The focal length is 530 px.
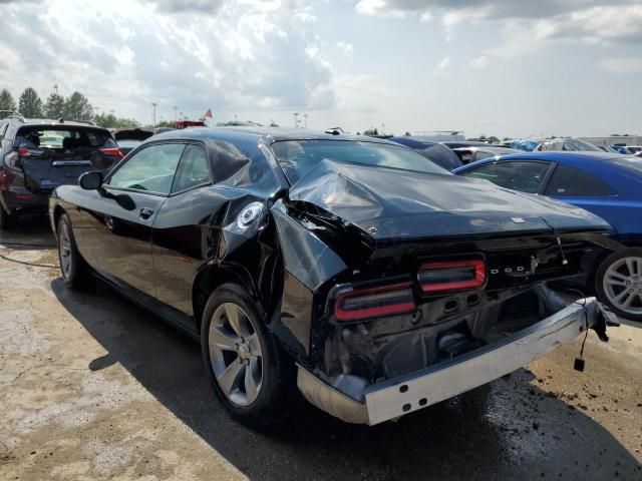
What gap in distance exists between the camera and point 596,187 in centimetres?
484

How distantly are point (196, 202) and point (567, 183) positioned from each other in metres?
3.67

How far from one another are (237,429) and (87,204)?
2.68 meters

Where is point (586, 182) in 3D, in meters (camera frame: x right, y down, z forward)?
(2.49, -0.54, 4.93)

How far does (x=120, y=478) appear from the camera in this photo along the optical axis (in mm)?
2420

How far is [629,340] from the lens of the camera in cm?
419

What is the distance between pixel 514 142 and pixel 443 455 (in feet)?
72.7

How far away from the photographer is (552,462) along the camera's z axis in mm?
2615

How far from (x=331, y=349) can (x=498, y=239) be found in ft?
2.80

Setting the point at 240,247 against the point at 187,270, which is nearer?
the point at 240,247

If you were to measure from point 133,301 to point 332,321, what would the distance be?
2.43 m

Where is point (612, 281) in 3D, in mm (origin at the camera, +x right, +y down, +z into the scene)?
(2582, 360, 4664)

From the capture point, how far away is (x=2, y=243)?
7.35 meters

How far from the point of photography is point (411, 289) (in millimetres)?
2223

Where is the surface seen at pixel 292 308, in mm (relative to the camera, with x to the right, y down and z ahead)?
(-124, 294, 2289)

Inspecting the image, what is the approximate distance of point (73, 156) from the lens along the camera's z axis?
7.91 metres

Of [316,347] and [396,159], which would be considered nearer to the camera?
[316,347]

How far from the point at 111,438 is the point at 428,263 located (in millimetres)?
1874

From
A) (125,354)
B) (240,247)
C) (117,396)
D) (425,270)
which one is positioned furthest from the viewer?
(125,354)

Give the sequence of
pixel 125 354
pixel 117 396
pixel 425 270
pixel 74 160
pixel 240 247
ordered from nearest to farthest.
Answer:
pixel 425 270
pixel 240 247
pixel 117 396
pixel 125 354
pixel 74 160

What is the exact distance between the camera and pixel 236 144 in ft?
10.7

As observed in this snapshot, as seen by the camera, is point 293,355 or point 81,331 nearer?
point 293,355

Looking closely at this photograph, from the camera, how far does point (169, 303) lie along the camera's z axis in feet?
11.5
